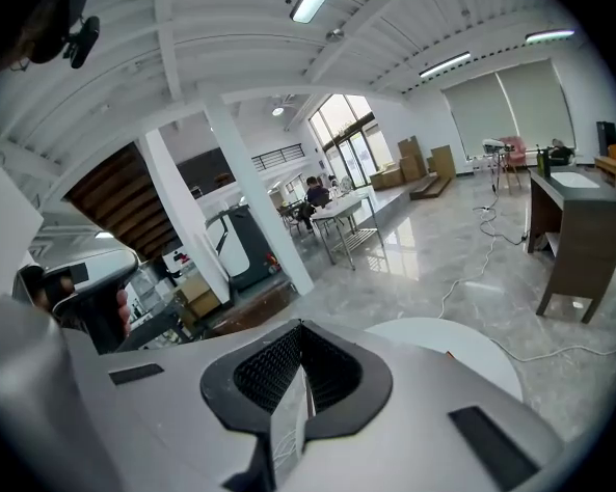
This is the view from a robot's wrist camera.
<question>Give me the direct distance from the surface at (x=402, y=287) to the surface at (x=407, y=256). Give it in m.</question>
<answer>I get 0.51 m.</answer>
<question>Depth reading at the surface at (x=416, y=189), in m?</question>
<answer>The camera is 3.28 m from the surface at (x=416, y=189).</answer>
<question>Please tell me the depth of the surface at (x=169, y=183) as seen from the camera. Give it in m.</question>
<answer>1.53 m, roughly.</answer>
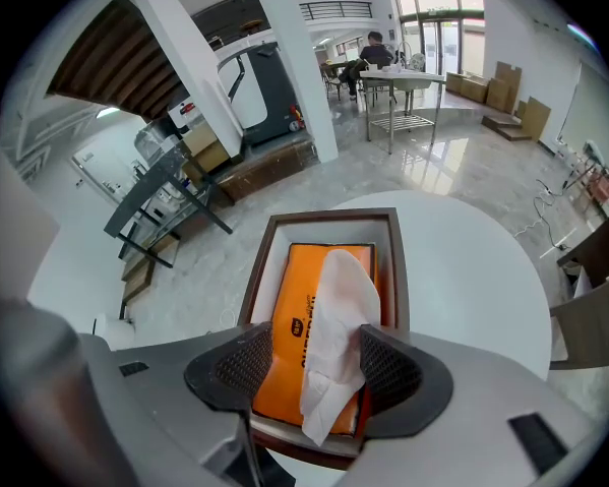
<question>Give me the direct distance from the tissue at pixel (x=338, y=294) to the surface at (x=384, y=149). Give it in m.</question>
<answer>I get 1.86 m.</answer>
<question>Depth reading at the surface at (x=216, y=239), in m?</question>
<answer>The camera is 1.42 m from the surface at (x=216, y=239).</answer>
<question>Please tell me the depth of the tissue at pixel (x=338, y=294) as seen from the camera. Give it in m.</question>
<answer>0.11 m, roughly.</answer>
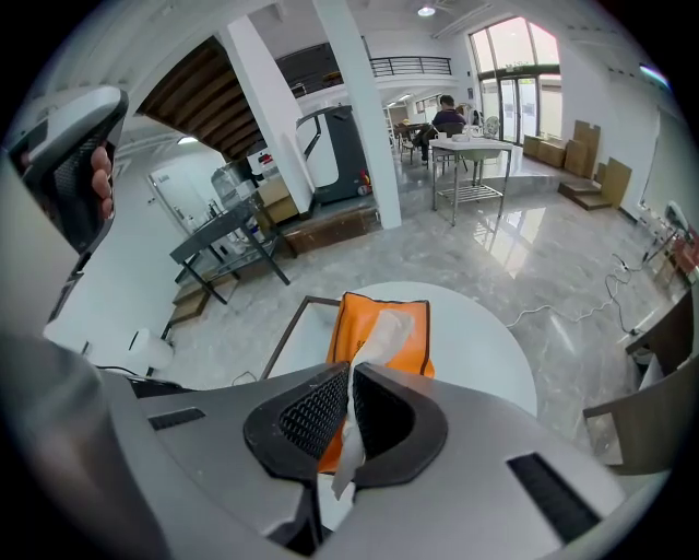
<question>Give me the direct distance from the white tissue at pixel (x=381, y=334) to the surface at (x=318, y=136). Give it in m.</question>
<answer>I get 2.03 m.</answer>
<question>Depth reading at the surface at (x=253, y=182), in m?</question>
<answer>The camera is 2.02 m from the surface at (x=253, y=182).</answer>
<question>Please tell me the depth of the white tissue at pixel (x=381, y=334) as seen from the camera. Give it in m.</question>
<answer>0.12 m, roughly.</answer>
